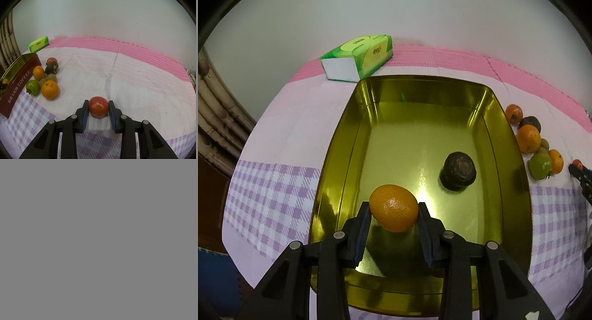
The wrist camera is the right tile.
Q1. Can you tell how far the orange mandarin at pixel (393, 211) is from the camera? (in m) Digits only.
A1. 0.103

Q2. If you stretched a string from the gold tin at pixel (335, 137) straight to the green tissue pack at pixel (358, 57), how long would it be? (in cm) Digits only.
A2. 17.5

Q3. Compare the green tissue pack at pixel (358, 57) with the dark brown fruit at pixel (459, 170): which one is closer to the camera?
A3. dark brown fruit

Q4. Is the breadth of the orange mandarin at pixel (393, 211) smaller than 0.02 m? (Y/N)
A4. N

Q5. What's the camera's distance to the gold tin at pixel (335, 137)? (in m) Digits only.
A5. 0.130

